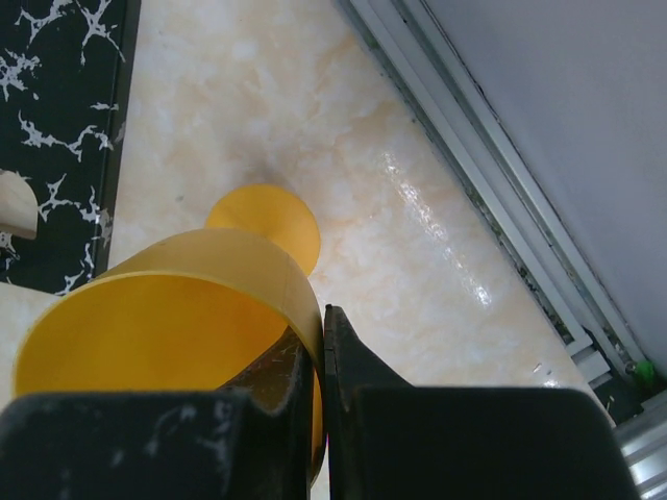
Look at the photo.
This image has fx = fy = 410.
Tell me the distance from the viewpoint to the surface at (574, 65).
It's 20.0 cm away.

Give the depth of the surface at (114, 27) relative to the camera.
Somewhere near 26.4 cm.

Between the surface at (114, 27) and the surface at (393, 376), what's the distance?
About 29.4 cm, straight-line.

Along the viewing direction, how far away is the surface at (88, 226)?
Depth: 29.2 cm.

How far is the surface at (393, 376) from where the picture was taken?
About 8.3 cm.

What's the depth of the surface at (589, 247) in this frame?
Around 31.5 cm.

Are the camera and the surface at (190, 28) separated by more than 40 cm? (Y/N)
N.

Depth estimate for the surface at (422, 383), please.
Maybe 33.2 cm.

